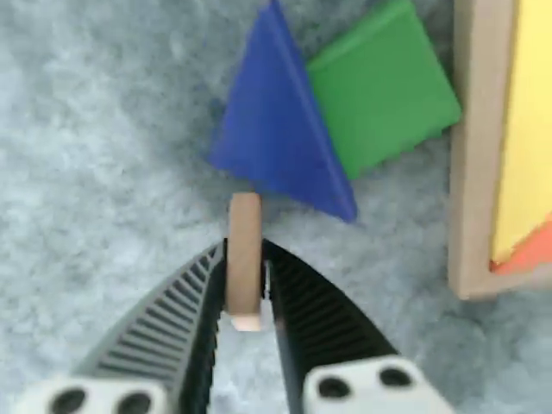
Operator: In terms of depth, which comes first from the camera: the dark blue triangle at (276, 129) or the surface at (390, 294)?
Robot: dark blue triangle at (276, 129)
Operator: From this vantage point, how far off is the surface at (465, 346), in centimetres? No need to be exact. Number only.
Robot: 16
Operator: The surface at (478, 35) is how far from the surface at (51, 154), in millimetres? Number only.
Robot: 121
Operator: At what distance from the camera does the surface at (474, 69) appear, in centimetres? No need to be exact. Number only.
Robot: 10
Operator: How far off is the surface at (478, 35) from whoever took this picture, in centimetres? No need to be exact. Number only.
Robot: 10
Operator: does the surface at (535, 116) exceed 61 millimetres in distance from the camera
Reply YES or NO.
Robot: YES
